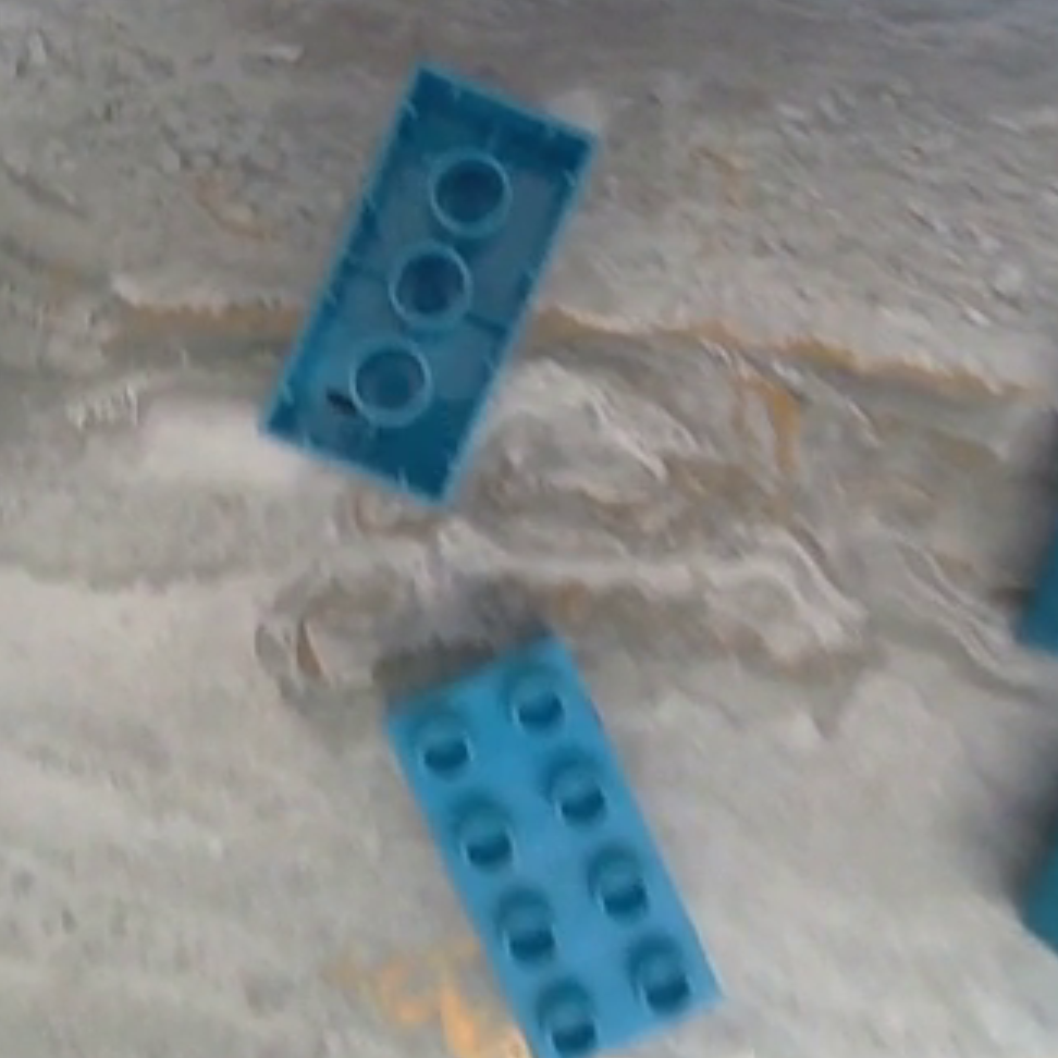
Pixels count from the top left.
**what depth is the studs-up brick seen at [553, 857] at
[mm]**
202 mm.

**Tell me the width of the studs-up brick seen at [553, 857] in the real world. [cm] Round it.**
3 cm.

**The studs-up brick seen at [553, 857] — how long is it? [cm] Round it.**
6 cm.

